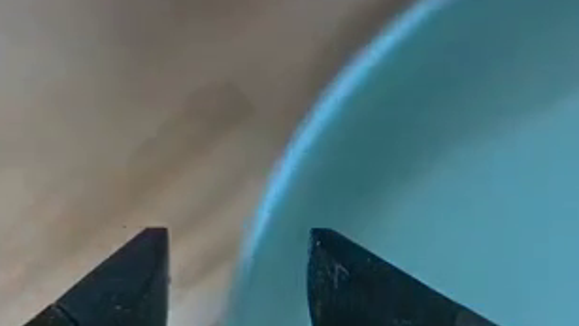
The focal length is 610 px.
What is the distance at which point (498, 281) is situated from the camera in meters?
0.147

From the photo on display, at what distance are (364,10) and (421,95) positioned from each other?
21 millimetres

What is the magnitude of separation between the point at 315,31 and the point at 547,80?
51mm

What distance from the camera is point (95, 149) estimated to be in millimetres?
120

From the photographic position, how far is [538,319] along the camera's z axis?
0.496 ft

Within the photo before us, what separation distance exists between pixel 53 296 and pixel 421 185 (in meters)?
0.083

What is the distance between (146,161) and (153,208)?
10 mm

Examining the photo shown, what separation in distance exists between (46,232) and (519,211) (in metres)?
0.103

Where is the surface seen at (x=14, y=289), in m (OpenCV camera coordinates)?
(-0.059, 0.027, 0.124)

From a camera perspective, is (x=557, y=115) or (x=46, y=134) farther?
(x=557, y=115)

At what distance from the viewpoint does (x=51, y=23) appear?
0.113 m

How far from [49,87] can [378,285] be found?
7.4 cm

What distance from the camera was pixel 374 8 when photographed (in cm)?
12.5

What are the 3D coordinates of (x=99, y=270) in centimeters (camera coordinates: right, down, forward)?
(-2.7, 1.5, 8.3)

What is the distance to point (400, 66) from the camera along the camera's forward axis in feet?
0.413

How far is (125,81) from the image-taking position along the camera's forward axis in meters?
0.118

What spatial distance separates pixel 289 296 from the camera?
0.135m

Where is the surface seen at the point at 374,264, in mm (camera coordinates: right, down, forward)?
(12, 15, 91)

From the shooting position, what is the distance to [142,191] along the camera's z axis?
124mm
